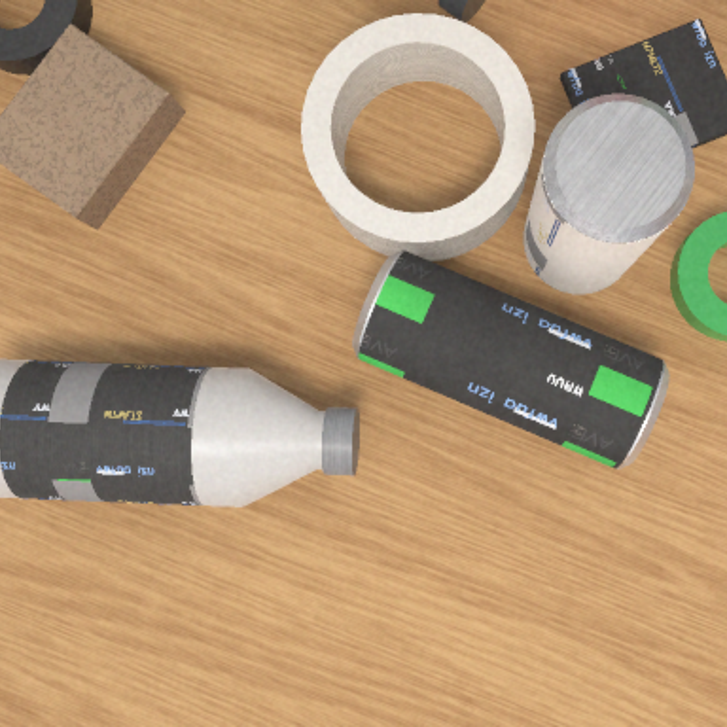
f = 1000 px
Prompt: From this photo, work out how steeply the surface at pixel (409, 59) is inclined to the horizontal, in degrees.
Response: ~90 deg

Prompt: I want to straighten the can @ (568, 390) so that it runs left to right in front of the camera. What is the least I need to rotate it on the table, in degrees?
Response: ~24 deg

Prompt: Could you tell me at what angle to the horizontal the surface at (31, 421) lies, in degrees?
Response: ~7 deg

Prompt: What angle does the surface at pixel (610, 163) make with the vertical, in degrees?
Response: ~90 deg

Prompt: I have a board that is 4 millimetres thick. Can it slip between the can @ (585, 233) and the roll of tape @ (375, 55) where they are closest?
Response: yes

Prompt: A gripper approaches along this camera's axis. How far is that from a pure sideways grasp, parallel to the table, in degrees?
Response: ~83 deg

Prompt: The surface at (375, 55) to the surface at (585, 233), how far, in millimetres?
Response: ~153 millimetres

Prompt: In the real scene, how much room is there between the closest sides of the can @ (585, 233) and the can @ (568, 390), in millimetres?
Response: ~15 millimetres

